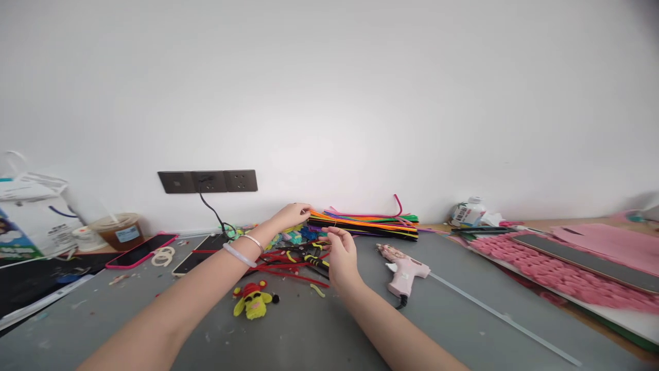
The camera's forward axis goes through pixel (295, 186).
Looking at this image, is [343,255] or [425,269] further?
[425,269]

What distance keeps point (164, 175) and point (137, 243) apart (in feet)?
1.02

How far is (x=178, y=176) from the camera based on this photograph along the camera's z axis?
43.7 centimetres

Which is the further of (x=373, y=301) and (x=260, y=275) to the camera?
(x=260, y=275)

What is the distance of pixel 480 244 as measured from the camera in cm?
39.5

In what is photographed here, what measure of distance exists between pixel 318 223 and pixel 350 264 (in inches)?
6.53

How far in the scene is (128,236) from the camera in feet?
1.46

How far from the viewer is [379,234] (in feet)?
1.43

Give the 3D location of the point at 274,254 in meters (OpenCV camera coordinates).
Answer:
(-0.052, 0.223, 0.399)

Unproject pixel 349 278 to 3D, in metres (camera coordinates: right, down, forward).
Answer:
(0.083, 0.186, 0.244)

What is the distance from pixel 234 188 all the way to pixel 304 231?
0.26m

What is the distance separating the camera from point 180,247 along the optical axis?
1.503 ft

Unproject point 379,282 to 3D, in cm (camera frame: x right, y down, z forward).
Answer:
(17.1, 25.6, 32.4)

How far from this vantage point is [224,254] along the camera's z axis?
243mm

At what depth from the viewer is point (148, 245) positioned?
0.51m

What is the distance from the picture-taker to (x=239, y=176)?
1.442ft

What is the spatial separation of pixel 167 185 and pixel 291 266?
42.9cm

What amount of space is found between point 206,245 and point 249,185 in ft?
0.83

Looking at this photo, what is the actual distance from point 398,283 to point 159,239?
67.4 cm

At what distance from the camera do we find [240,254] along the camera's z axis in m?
0.25
